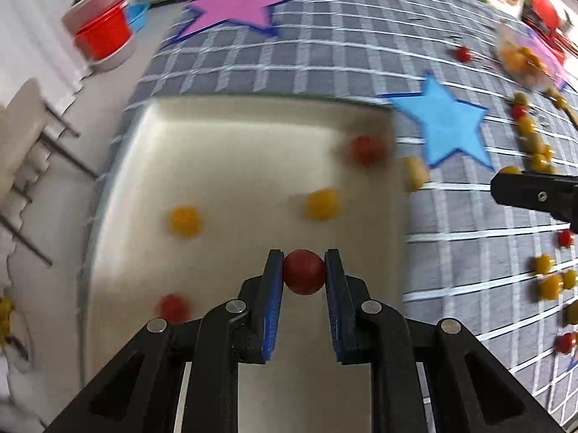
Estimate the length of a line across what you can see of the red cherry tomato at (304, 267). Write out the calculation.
Real span ≈ 2.1 cm
Endpoints: (304, 249), (304, 295)
Span in the image = 295 - 249 = 46 px
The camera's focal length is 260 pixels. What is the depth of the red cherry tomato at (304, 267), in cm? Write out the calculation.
Distance from the camera = focal length × real span / span in the image = 260 × 2.1 / 46 = 11.9 cm
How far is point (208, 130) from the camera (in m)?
0.212
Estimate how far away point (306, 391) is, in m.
0.132
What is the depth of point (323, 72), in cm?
24.2
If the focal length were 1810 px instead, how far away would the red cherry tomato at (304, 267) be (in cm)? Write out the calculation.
Distance from the camera = focal length × real span / span in the image = 1810 × 2.1 / 46 = 82.6 cm
